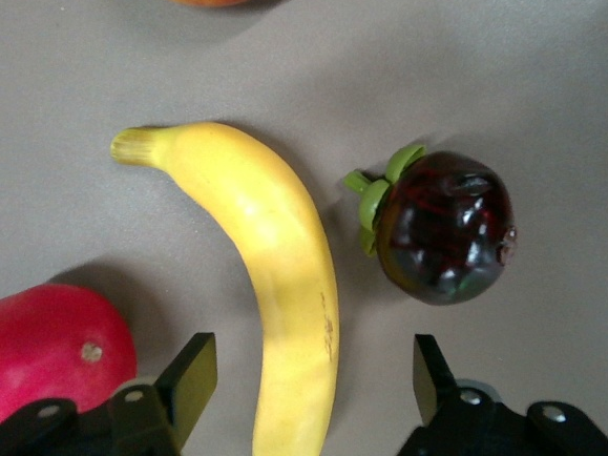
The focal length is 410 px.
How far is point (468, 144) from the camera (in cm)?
19.4
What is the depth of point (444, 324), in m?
0.213
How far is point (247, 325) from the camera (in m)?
0.214
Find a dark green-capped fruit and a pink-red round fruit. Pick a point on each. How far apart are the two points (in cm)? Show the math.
Dark green-capped fruit: pixel (446, 228), depth: about 14.9 cm
Pink-red round fruit: pixel (53, 346), depth: about 15.9 cm
Gap in the image plane: about 15.9 cm
Depth gap = 15.9 - 14.9 = 1.0 cm
Total distance = sqrt(gap in the image plane^2 + depth gap^2) = sqrt(15.9^2 + 1.0^2) = 15.9 cm
